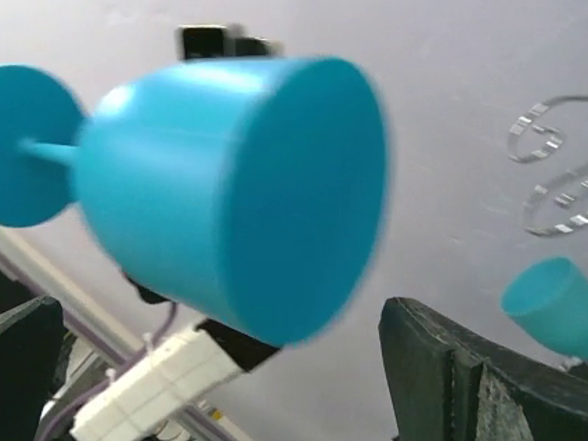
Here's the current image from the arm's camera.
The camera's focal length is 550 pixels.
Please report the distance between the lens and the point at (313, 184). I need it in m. 0.153
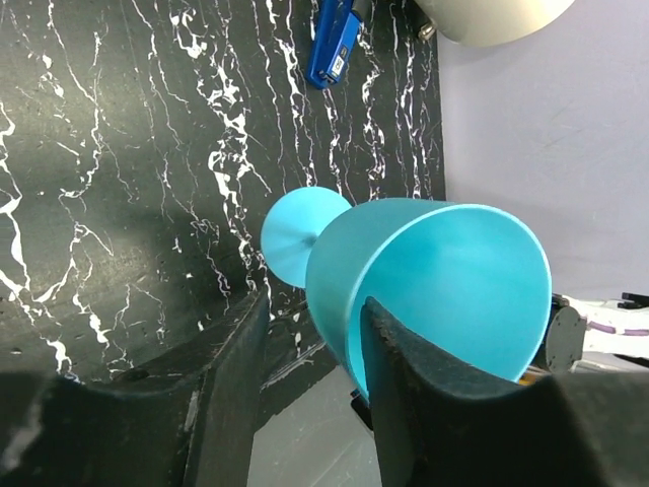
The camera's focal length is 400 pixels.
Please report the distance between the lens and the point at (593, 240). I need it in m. 0.720
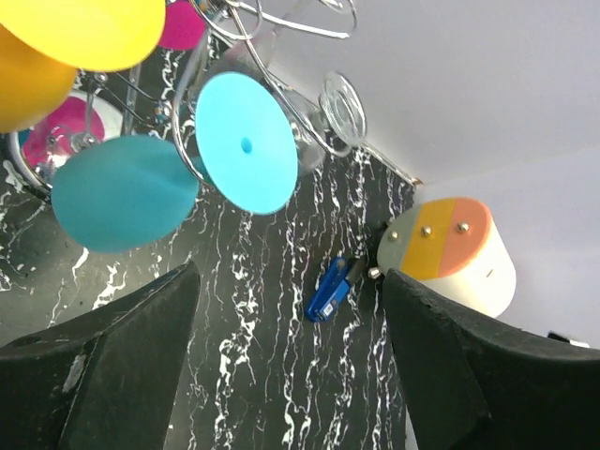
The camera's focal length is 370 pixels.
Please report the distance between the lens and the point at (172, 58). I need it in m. 0.557
